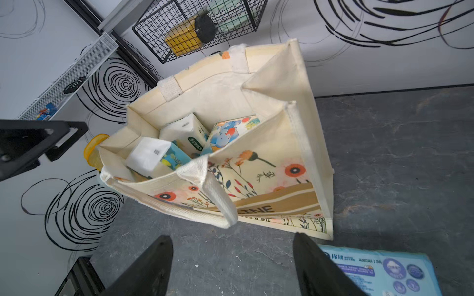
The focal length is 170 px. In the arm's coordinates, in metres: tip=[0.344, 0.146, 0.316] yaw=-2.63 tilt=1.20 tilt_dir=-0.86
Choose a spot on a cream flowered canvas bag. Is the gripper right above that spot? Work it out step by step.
Cream flowered canvas bag: at (262, 182)
Where the gripper would land: (309, 279)
Offset right in the image ≈ -0.006 m
Offset up in the image ≈ 0.084 m
Image right, in the arm's axes = (cos(yaw), sin(yaw)) = (cos(-2.63), sin(-2.63)) = (-0.872, -0.490)
Image up, in the arm's axes = (-sin(yaw), cos(yaw)) = (0.490, -0.872)
Move = offset right × image right + offset up × image up = -0.006 × (-0.872, -0.490) + 0.084 × (0.490, -0.872) = (0.046, -0.070) m
Goal = tip + move = (0.344, 0.146) + (0.046, -0.070) = (0.390, 0.076) m
Length of the move = √(0.046² + (-0.070)²) = 0.084 m
Lined up (within 0.02 m)? 0.084 ≥ 0.02, so no
